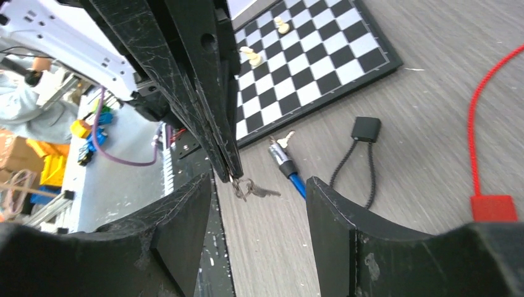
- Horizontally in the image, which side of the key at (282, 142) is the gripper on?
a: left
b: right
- a: left
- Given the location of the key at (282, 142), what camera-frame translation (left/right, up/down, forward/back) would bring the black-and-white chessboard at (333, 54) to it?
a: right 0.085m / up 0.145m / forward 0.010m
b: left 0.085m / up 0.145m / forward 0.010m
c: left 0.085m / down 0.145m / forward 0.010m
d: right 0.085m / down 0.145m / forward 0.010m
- c: left 0.085m / down 0.145m / forward 0.010m
